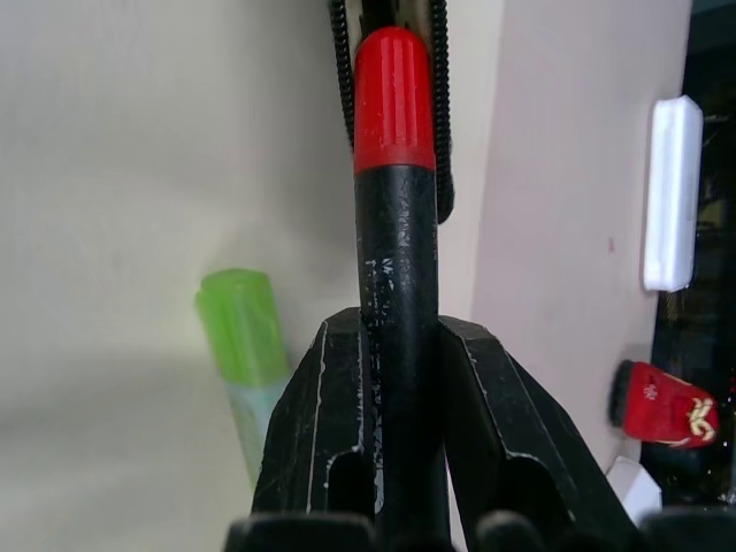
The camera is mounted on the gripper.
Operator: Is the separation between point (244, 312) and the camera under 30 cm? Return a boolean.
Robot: True
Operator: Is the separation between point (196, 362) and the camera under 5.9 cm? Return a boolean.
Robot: False
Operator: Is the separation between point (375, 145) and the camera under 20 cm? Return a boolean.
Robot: True
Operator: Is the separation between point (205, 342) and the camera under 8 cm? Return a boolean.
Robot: False
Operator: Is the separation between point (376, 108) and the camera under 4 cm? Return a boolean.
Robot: False
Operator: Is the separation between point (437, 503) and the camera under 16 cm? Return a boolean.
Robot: True
